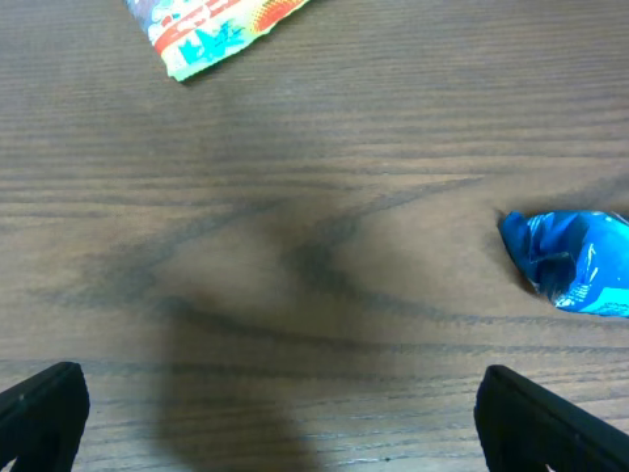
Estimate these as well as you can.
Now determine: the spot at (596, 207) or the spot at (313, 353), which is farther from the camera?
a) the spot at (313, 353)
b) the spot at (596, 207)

b

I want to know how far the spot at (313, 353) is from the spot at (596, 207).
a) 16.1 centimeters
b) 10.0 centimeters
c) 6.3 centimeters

a

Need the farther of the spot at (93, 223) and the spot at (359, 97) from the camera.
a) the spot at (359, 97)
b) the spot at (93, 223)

a

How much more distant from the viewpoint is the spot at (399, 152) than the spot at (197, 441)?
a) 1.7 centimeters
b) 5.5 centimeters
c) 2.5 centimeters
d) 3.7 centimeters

b

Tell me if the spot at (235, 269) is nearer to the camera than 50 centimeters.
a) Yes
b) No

a

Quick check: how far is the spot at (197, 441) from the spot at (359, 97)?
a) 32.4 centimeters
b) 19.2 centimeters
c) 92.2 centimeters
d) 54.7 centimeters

b

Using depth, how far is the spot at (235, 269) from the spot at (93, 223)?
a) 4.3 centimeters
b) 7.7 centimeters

b

